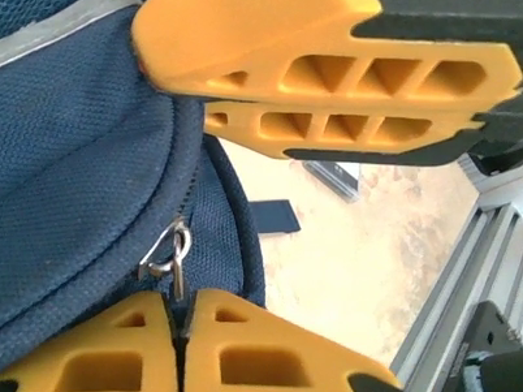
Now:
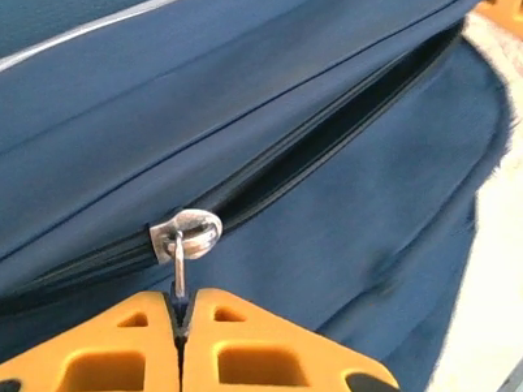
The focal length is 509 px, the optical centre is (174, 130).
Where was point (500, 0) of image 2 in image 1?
moved
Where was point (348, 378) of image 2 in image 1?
on the gripper
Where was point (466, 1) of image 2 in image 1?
moved
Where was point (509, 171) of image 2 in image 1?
[366, 190]
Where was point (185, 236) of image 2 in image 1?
moved
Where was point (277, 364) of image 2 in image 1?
on the gripper
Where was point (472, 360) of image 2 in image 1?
out of view
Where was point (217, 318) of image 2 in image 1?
on the gripper
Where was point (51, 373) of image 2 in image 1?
on the gripper
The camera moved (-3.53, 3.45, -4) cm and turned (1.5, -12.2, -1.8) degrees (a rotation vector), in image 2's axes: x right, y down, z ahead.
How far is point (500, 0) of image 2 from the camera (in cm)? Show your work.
Match in image 1: it moved, so can't triangulate
Depth ~ 15.2 cm
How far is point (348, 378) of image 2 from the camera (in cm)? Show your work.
Match in image 1: it moves with the camera, so can't triangulate
Depth ~ 6.2 cm
